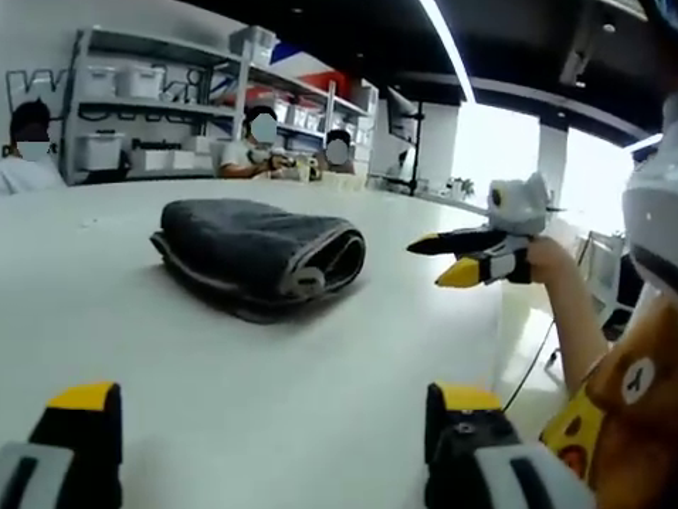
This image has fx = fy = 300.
Question: Give the depth of point <264, 111> relative to the camera. (in inches) A rough figure will do. Number only.
Answer: 73

Question: Give the depth of the white tabletop at pixel <125, 365> relative to the camera. (in inches) A rough figure will do. Number only.
Answer: 6

Question: Give the depth of point <356, 416> relative to the camera. (in inches) A rough figure will do. Number only.
Answer: 6

Question: Give the depth of point <360, 125> relative to the camera. (in inches) A rough figure will do. Number only.
Answer: 197

Question: Give the depth of point <287, 421> relative to the camera. (in inches) A rough figure will do. Number only.
Answer: 6

Question: Give the depth of point <370, 360> relative to the camera. (in inches) A rough figure will do. Number only.
Answer: 9

